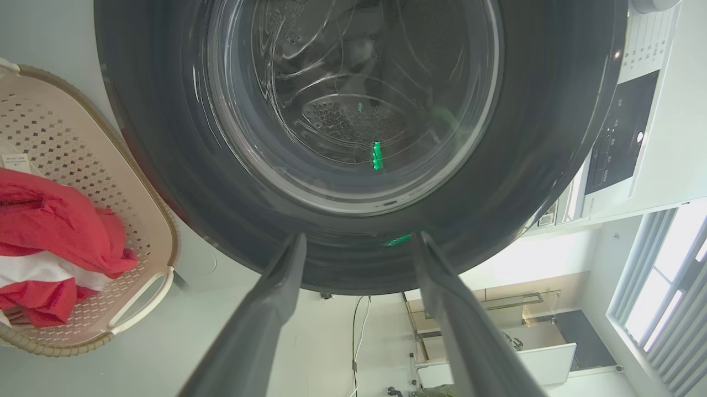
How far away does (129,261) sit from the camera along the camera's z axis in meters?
0.319

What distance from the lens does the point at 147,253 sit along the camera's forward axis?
0.354 meters

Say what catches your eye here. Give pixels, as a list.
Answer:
- door [166,165]
